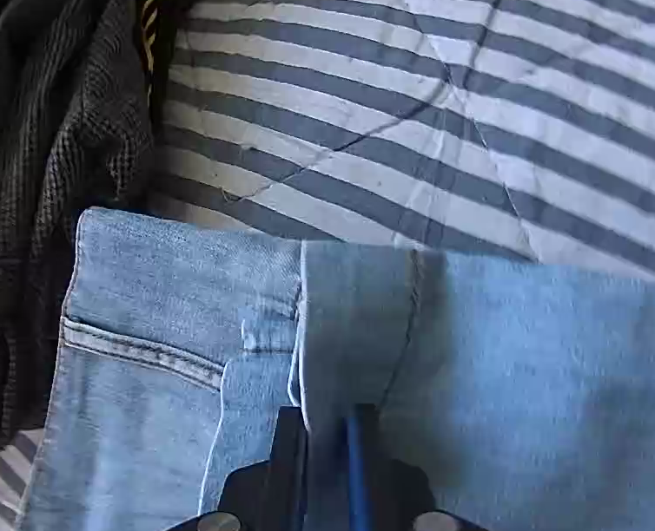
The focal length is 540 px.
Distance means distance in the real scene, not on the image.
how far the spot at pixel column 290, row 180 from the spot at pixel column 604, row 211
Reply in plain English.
That's roughly 10.8 centimeters.
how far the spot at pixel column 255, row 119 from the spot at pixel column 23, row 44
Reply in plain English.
That's roughly 9.8 centimeters.
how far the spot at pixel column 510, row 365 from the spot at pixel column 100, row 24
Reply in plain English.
That's roughly 18.9 centimeters.
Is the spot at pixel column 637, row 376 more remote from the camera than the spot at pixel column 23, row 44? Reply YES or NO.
NO
